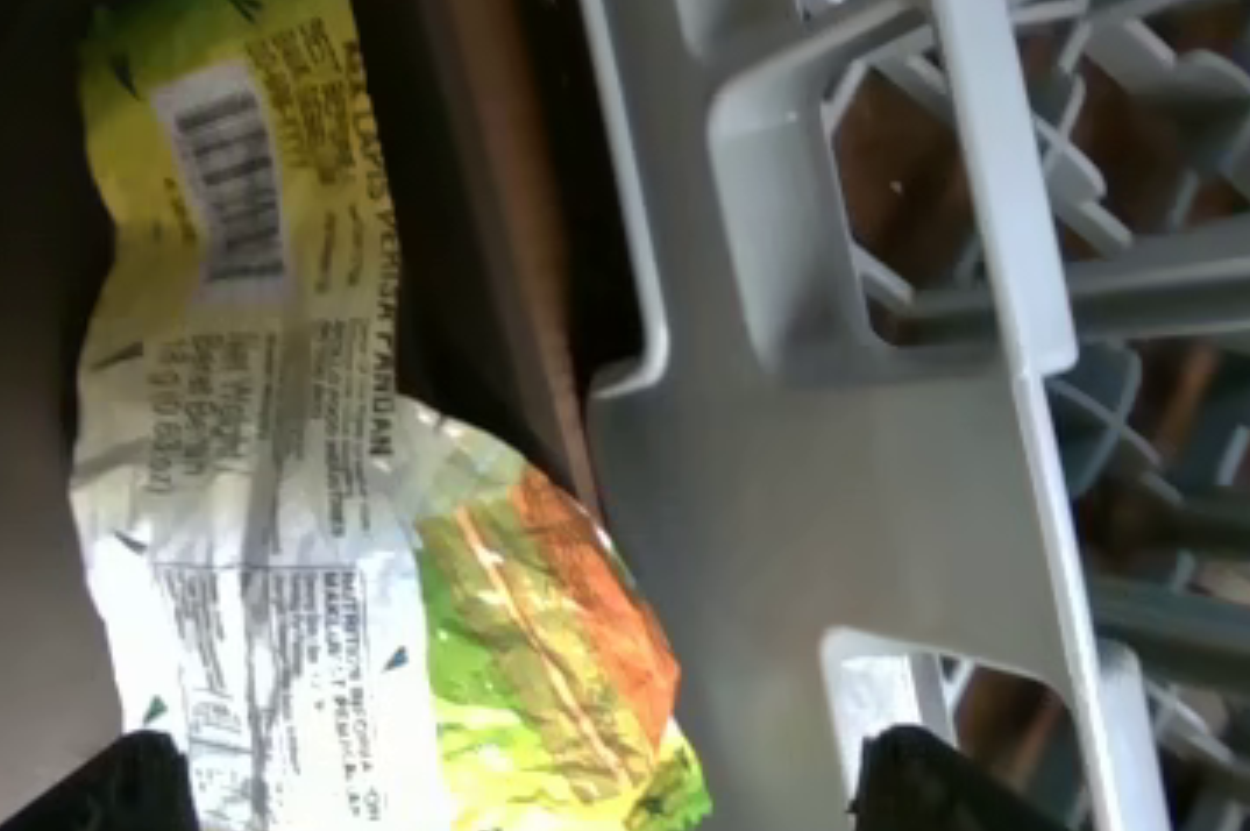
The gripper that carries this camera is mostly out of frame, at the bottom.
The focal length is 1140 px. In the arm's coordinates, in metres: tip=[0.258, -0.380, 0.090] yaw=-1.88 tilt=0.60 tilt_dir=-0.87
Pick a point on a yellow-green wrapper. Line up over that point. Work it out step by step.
Yellow-green wrapper: pixel (277, 563)
Where the gripper would land: (370, 672)
Error right in the picture ≈ -0.012 m
Error up in the picture ≈ 0.013 m
Picture right, in the arm's axes = (cos(yaw), sin(yaw)) = (cos(-1.88), sin(-1.88)) = (-0.304, -0.953)
Picture up, in the arm's axes = (-sin(yaw), cos(yaw)) = (0.953, -0.304)
Move = error right × picture right + error up × picture up = -0.012 × (-0.304, -0.953) + 0.013 × (0.953, -0.304) = (0.016, 0.007) m
New position = tip + move = (0.258, -0.380) + (0.016, 0.007) = (0.274, -0.373) m
Distance to move = √(0.016² + 0.007²) = 0.017 m
Lined up already (within 0.02 m)? 0.017 < 0.02, so yes
